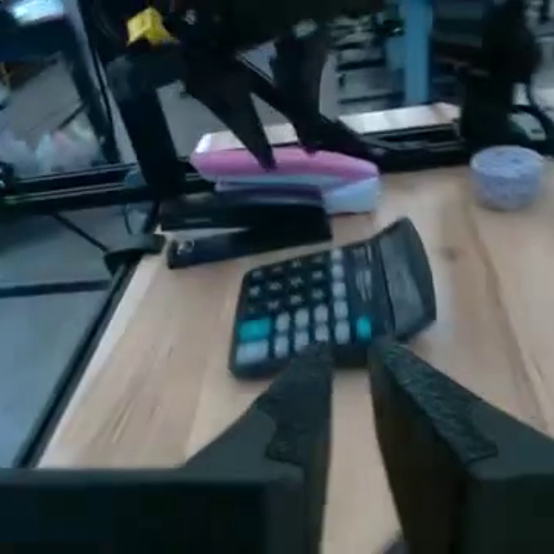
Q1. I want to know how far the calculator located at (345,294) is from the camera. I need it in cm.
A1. 35.7 centimeters

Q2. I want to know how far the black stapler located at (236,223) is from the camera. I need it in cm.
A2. 46.0 centimeters

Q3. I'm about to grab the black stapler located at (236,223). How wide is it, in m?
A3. 0.061 meters

